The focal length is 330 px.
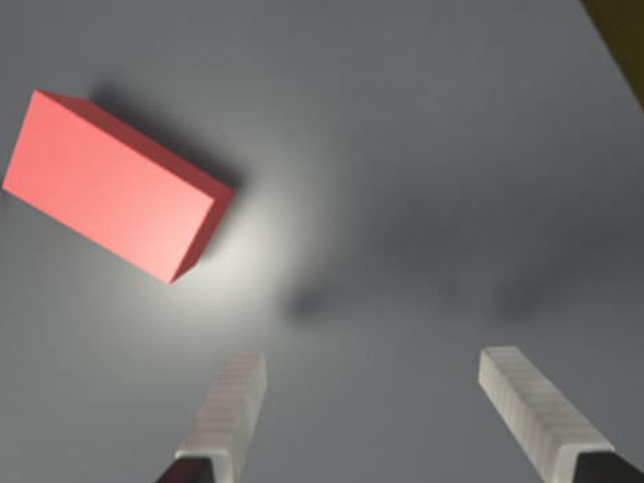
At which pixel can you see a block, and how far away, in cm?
(115, 185), 9.5 cm

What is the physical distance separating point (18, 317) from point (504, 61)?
19.3 centimetres

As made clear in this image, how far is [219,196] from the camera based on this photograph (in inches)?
3.87

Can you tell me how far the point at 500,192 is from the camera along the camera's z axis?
10.4 cm

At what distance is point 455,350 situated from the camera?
12.0cm

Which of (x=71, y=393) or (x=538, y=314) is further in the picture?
(x=71, y=393)

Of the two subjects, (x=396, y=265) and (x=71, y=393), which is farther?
(x=71, y=393)

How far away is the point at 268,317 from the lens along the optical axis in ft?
0.402

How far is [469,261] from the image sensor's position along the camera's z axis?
0.111 metres

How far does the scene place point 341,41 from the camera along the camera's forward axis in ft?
0.319

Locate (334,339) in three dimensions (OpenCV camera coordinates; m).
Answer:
(0.005, 0.036, 0.123)

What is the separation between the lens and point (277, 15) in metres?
0.097

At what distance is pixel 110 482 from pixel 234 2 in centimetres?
19.7

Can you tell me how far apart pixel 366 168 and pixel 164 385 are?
0.116 meters

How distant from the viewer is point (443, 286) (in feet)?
0.373

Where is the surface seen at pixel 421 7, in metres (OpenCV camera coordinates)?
(0.028, -0.066, 0.093)

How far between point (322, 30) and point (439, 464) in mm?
163
